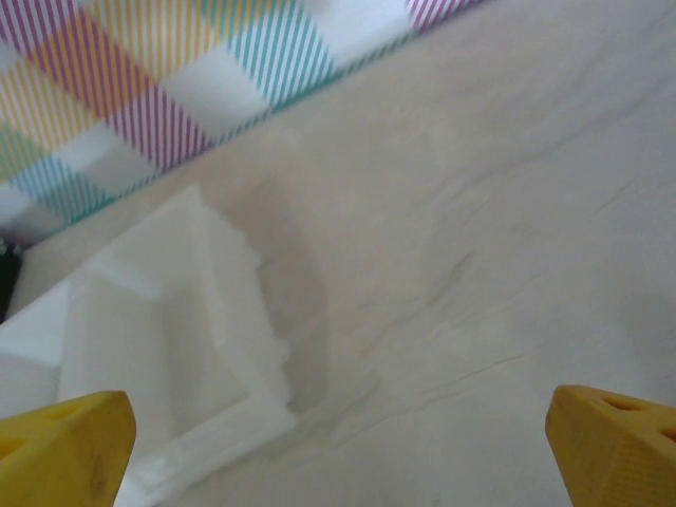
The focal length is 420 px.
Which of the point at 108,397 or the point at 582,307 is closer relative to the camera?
the point at 108,397

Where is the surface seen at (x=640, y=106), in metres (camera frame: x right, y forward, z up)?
(0.195, 0.260, 0.094)

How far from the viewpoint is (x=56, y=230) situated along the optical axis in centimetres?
59.4

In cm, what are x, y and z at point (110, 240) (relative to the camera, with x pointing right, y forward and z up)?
(-26.5, 49.0, 1.8)

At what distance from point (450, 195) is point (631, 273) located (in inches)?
4.66

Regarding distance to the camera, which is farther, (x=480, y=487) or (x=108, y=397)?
(x=480, y=487)

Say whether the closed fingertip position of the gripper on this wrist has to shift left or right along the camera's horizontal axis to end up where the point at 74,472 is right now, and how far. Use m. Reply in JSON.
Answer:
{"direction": "left", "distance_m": 0.048}

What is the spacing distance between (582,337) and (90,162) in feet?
1.795

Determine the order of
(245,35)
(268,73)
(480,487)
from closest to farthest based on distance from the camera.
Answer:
(480,487) < (245,35) < (268,73)

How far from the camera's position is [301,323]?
0.301 m

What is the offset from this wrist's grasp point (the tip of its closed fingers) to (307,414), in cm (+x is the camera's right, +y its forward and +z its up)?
(-1.8, 17.2, -6.7)

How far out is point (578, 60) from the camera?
0.983 ft

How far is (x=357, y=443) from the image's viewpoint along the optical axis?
0.793 ft

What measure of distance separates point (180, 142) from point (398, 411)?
1.356 feet

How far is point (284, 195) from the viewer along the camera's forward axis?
1.243 ft

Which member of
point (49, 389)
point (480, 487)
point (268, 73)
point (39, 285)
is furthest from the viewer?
point (39, 285)

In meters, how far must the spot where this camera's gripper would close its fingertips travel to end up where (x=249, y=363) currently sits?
0.155

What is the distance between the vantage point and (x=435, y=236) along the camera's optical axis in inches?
11.18

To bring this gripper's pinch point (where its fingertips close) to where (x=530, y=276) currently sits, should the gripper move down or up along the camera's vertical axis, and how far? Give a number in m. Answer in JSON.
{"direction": "up", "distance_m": 0.023}

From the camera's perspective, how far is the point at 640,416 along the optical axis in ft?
0.241

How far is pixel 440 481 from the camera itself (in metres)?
0.212

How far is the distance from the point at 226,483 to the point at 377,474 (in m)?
0.105

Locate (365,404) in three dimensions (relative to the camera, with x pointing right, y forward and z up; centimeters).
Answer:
(2.0, 25.0, -9.0)

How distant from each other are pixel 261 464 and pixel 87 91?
0.416m

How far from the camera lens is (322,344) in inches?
11.20

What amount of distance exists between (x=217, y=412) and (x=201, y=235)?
12.7cm
